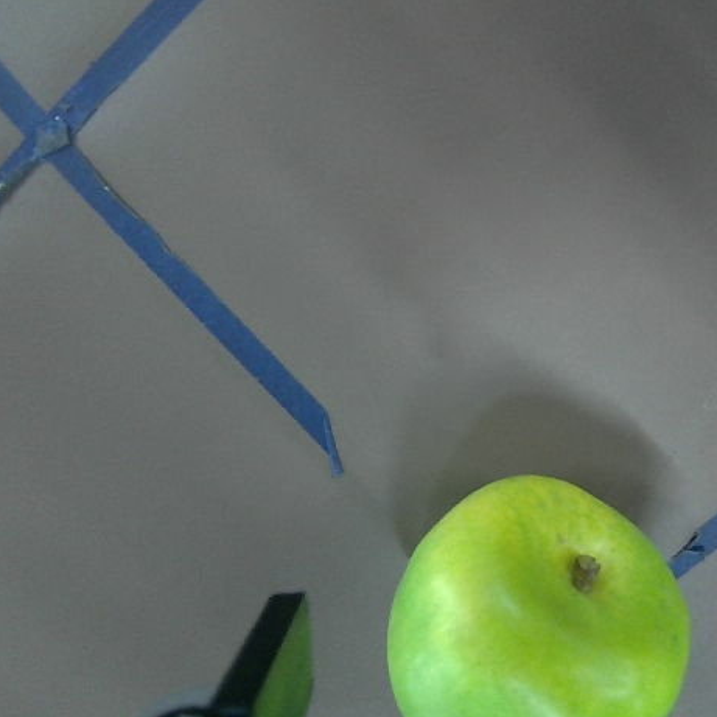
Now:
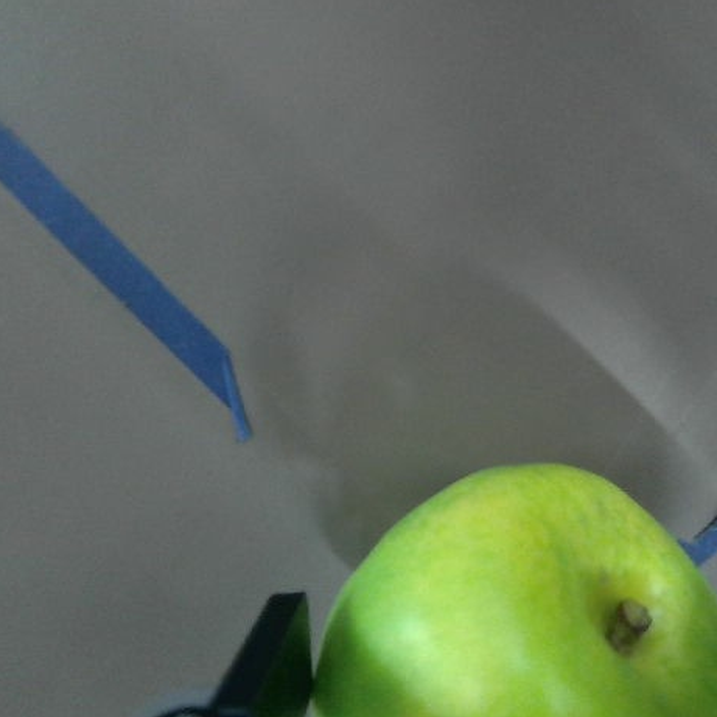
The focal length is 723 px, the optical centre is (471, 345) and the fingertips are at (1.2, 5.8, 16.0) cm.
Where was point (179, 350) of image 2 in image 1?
[294, 412]
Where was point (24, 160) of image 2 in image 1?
[192, 281]
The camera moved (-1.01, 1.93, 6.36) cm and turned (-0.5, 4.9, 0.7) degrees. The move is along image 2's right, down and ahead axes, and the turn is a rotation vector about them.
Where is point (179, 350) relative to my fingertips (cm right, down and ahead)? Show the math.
Same point in image 1: (294, 412)
Lens distortion: small
Without the rotation = (294, 412) rotated by (0.5, -4.9, -0.7) degrees = (228, 410)
Disparity in y = 410 - 350 = 60 px
Pixels from centre = 410 - 345 = 65 px
Depth = (focal length * move down - pixels from centre * move ahead) / disparity = (723 * 1.93 - 65 * 6.36) / 60 = (1395.39 - 413.4) / 60 = 981.99 / 60 = 16.4 cm
Right of the camera = (x - centre x) * depth / focal length = (179 - 471) * 16.4 / 723 = -6.6 cm
Down from the camera = (y - centre y) * depth / focal length = (350 - 345) * 16.4 / 723 = 0.1 cm
Offset = (right, down, depth) - fingertips = (-6.6, 0.1, 16.4) - (1.2, 5.8, 16.0) = (-7.8, -5.7, 0.4) cm
If I closed now, would that point be between the fingertips? no
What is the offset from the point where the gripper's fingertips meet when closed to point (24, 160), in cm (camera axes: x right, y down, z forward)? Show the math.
Same point in image 1: (192, 281)
Lens distortion: small
Without the rotation = (192, 281) rotated by (0.5, -4.9, -0.7) degrees = (117, 276)
Disparity in y = 276 - 160 = 116 px
Pixels from centre = 276 - 345 = -69 px
Depth = (focal length * move down - pixels from centre * move ahead) / disparity = (723 * 1.93 - (-69) * 6.36) / 116 = (1395.39 - (-438.84)) / 116 = 1834.23 / 116 = 15.8 cm
Right of the camera = (x - centre x) * depth / focal length = (24 - 471) * 15.8 / 723 = -9.8 cm
Down from the camera = (y - centre y) * depth / focal length = (160 - 345) * 15.8 / 723 = -4.0 cm
Offset = (right, down, depth) - fingertips = (-9.8, -4.0, 15.8) - (1.2, 5.8, 16.0) = (-11.0, -9.8, -0.2) cm
If I closed now, would that point be between the fingertips? no
